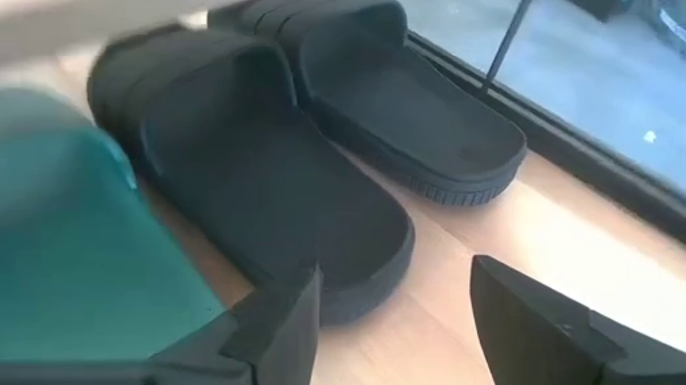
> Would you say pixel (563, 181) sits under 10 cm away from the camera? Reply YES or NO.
NO
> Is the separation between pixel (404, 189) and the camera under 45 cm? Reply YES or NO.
YES
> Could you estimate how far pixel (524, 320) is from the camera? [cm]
8
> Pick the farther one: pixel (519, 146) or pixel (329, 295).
pixel (519, 146)
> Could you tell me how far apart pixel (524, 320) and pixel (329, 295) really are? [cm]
11
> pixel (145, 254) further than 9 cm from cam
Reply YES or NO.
YES
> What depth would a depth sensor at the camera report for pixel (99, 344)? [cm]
18
